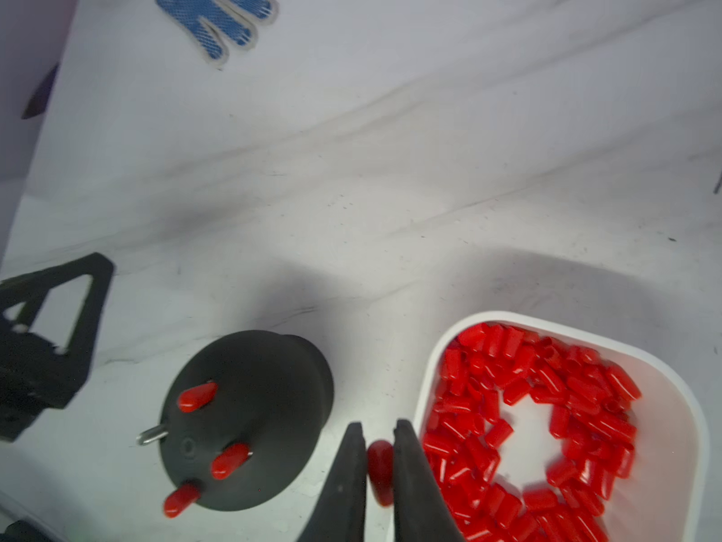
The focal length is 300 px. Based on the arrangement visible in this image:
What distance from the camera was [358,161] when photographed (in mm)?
311

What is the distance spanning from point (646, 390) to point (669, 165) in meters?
0.175

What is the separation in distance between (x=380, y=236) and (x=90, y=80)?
1.478 ft

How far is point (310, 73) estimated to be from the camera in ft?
1.093

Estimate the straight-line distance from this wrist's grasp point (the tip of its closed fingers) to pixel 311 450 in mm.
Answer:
161

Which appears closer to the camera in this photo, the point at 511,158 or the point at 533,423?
the point at 533,423

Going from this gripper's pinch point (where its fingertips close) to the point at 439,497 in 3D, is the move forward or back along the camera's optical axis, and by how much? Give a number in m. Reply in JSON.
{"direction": "back", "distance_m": 0.030}

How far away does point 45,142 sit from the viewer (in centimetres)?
43.4

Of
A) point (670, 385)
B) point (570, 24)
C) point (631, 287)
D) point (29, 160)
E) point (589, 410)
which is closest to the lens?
point (670, 385)

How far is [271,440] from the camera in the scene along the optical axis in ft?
0.666

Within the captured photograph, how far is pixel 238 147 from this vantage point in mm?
350

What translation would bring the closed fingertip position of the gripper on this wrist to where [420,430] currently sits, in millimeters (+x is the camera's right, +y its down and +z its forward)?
(37, 55, 117)

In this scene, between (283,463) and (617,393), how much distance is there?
0.808ft

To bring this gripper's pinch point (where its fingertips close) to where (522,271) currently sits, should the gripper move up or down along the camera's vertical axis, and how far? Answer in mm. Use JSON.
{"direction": "up", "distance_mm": 49}

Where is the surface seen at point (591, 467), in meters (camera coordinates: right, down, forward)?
(0.175, 0.138, 0.223)

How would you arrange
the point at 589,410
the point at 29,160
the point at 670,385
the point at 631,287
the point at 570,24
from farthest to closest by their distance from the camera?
1. the point at 29,160
2. the point at 570,24
3. the point at 631,287
4. the point at 589,410
5. the point at 670,385

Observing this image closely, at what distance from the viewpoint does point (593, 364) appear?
22.4 cm

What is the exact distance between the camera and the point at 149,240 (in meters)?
0.373

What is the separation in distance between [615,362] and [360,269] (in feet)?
0.702

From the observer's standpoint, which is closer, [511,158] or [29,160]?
[511,158]

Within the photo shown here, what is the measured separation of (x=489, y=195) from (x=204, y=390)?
268 mm

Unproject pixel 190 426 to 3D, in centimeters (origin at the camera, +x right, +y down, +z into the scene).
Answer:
(-10.7, 9.1, 19.8)

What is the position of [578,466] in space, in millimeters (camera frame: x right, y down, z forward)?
(168, 140, 227)

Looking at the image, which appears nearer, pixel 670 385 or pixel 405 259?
pixel 670 385

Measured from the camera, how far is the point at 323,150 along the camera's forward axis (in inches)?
12.67

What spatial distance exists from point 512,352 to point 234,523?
31.3 cm

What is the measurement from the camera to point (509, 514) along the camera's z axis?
0.236m
